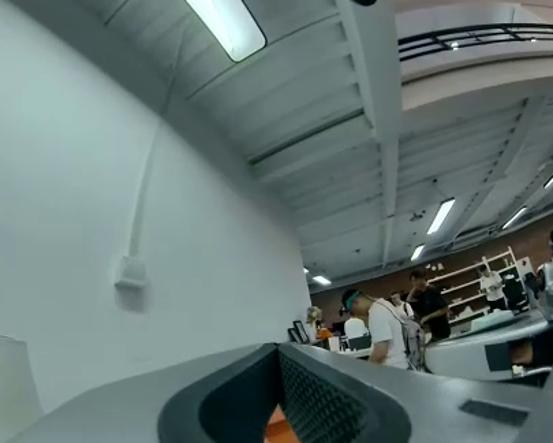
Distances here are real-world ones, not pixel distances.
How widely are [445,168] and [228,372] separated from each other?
339.2 centimetres

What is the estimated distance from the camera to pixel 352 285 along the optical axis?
472.4 cm

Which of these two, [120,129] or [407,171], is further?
[407,171]

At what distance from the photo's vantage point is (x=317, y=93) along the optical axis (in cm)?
141.3

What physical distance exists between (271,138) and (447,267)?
539.8 cm

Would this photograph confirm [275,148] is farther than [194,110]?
Yes

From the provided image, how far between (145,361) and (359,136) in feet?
6.282

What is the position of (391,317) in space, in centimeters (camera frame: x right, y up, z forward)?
(89.2, -72.8, 136.6)

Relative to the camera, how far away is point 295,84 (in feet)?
4.376

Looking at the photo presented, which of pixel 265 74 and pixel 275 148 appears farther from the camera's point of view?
pixel 275 148

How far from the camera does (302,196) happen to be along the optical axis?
2.543 meters

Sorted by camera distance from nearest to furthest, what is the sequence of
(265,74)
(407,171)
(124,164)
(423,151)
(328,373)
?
(328,373), (124,164), (265,74), (423,151), (407,171)

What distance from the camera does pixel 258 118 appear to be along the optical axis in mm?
1540

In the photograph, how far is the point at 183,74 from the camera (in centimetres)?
114.0

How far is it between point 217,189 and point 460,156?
3005mm

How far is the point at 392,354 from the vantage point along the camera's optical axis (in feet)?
4.004

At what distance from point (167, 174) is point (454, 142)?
2.897 meters

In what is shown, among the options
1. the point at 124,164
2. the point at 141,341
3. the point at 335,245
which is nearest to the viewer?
the point at 141,341

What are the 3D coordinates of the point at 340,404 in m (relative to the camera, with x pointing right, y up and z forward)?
(0.024, -0.066, 0.056)

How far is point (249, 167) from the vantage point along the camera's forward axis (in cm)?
188.2

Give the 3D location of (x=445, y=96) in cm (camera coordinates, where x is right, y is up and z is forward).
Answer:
(125.8, 97.9, 119.5)

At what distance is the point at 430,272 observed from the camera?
4403 millimetres

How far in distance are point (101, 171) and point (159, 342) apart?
622 mm
